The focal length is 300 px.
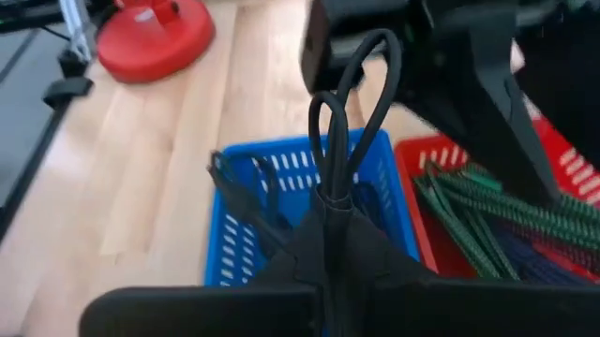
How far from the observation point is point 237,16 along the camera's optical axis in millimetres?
397

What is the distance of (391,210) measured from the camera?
0.177 m

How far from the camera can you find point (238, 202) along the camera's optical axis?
0.189 metres

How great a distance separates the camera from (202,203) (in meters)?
0.259

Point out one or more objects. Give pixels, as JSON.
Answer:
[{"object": "black cable", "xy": [334, 183]}, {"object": "blue basket", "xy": [284, 187]}]

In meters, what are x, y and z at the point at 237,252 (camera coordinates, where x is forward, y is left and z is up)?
(0.196, 0.038, -0.053)

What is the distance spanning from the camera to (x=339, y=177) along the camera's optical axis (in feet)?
0.302

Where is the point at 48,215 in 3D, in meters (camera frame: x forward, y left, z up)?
(0.280, 0.231, -0.042)

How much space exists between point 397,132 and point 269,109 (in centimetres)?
12.3

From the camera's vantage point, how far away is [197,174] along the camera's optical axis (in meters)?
0.276

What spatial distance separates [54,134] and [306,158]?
30.6 cm

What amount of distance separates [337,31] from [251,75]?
0.795 ft

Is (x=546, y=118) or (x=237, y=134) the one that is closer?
(x=546, y=118)

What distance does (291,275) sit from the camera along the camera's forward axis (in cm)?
6.1

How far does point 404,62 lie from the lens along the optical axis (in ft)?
0.417

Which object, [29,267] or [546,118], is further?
[29,267]

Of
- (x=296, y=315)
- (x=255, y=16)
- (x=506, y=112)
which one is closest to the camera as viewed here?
(x=296, y=315)

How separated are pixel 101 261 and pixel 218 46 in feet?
0.873
